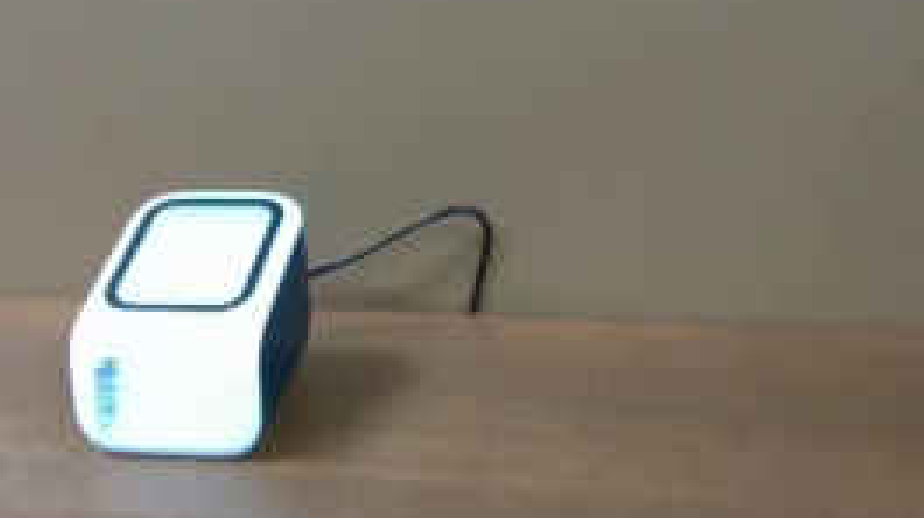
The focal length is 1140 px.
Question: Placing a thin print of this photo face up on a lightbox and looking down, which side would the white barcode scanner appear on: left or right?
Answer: left

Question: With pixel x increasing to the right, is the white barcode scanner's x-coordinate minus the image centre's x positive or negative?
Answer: negative

